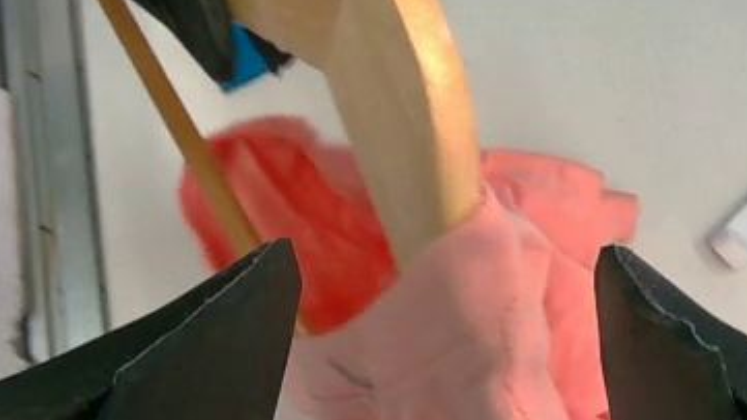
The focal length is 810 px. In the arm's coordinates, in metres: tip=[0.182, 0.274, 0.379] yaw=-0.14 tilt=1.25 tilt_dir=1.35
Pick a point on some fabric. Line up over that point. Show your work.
Fabric: pixel (460, 402)
Going straight down, the gripper lands at: (414, 290)
Gap right in the picture ≈ 0.013 m
Gap up in the picture ≈ -0.022 m
Picture right, in the arm's axes = (cos(yaw), sin(yaw)) = (cos(-0.14), sin(-0.14)) = (0.990, -0.140)
Picture up, in the arm's axes = (-sin(yaw), cos(yaw)) = (0.140, 0.990)
Move = gap right · picture right + gap up · picture up = 0.013 · (0.990, -0.140) + (-0.022) · (0.140, 0.990) = (0.010, -0.024) m
New position = tip + move = (0.182, 0.274) + (0.010, -0.024) = (0.192, 0.250) m
Length of the move = √(0.010² + (-0.024)²) = 0.026 m
Already lined up (within 0.02 m)? 0.026 ≥ 0.02, so no
